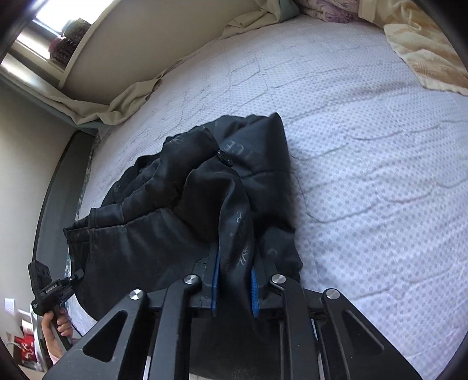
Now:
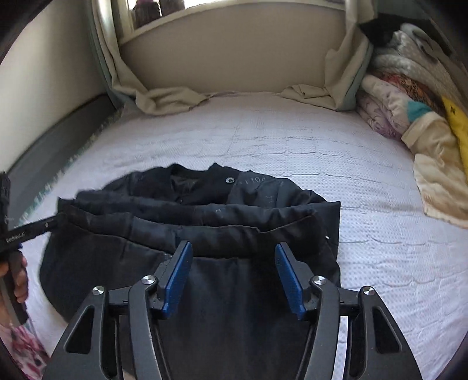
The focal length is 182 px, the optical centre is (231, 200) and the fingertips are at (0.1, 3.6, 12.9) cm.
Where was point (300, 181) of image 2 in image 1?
[248, 110]
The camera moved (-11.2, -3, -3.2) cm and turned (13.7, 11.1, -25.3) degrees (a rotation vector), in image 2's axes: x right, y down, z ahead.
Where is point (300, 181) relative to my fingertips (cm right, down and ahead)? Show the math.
Match in image 1: (248, 110)
Lens distortion: small
Without the rotation = (248, 110) rotated by (-13.7, -11.1, 25.3) degrees = (238, 166)
Disparity in x = 238 - 300 = -62 px
Pixels from centre = 238 - 231 = 7 px
Depth = (focal length × move right - pixels from centre × move ahead) / disparity = (182 × (-11.2) - 7 × (-3.2)) / (-62) = (-2038.4 - (-22.4)) / (-62) = -2016 / (-62) = 32.5 cm
Right of the camera ≈ 13.1 cm
Down from the camera ≈ -3.6 cm
Offset = (right, down, depth) - fingertips = (13.1, -3.6, 32.5) - (0.1, 3.6, 12.9) = (13.0, -7.2, 19.6) cm
Between the fingers? no
